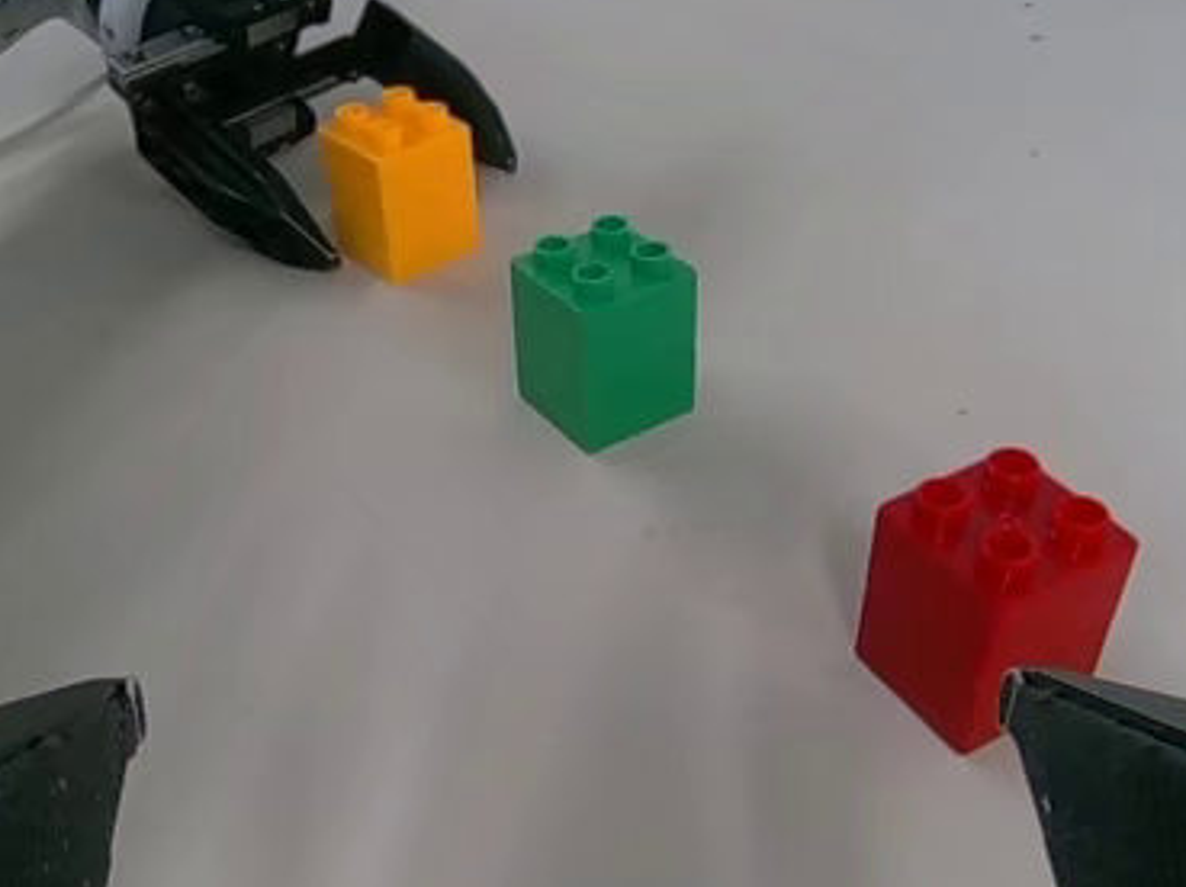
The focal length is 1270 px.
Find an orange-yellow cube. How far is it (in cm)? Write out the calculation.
Position in the image: (396, 155)
Edges: (388, 92), (419, 276)
Size in the image = √((419 − 388)² + (276 − 92)²) = 187 px
Real size ≈ 5.0 cm
Distance = focal length × real size ÷ size in the image = 1270 × 5.0 ÷ 187 = 34.0 cm
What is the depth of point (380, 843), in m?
0.225
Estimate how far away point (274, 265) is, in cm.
38.6
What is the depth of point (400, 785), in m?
0.234
